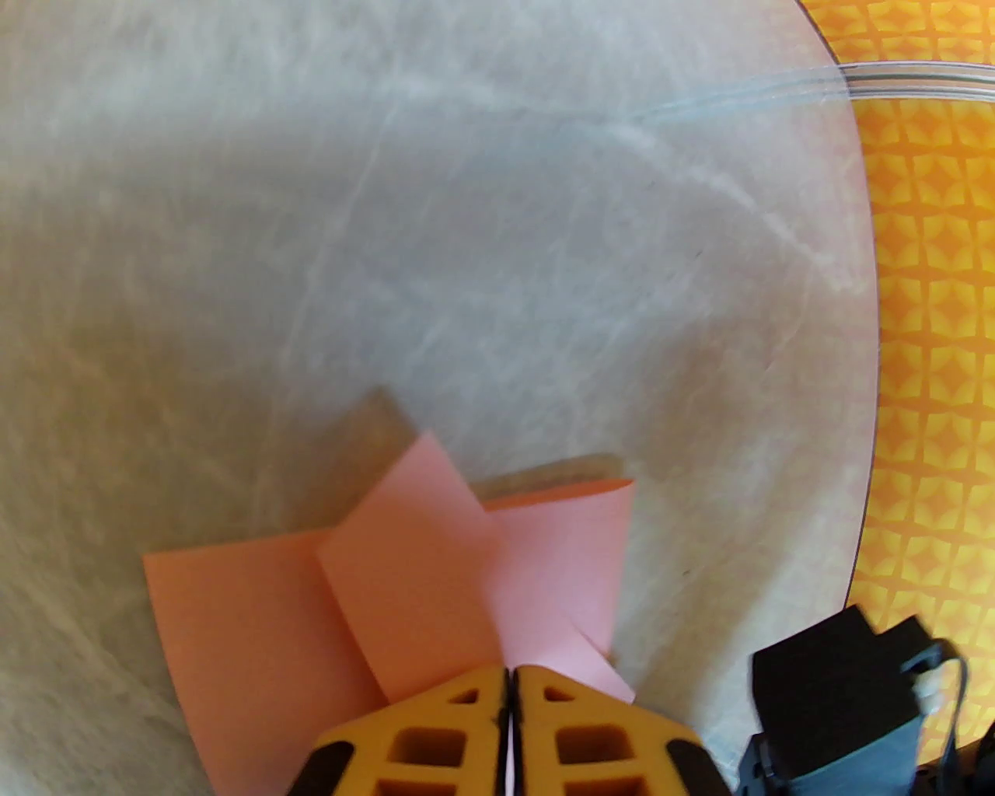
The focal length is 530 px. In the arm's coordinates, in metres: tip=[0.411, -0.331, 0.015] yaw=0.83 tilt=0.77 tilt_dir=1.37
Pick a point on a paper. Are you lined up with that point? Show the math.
Paper: pixel (433, 595)
Where the gripper would land if it went straight down: (465, 657)
Offset right in the picture ≈ -0.009 m
Offset up in the picture ≈ 0.017 m
Picture right, in the arm's axes = (cos(yaw), sin(yaw)) = (cos(0.83), sin(0.83)) = (0.675, 0.738)
Picture up, in the arm's axes = (-sin(yaw), cos(yaw)) = (-0.738, 0.675)
Move = offset right * picture right + offset up * picture up = -0.009 * (0.675, 0.738) + 0.017 * (-0.738, 0.675) = (-0.019, 0.005) m
New position = tip + move = (0.411, -0.331) + (-0.019, 0.005) = (0.392, -0.326) m
Distance to move = sqrt((-0.019)^2 + 0.005^2) = 0.01965 m
Lined up (within 0.02 m)? 0.01965 < 0.02, so yes
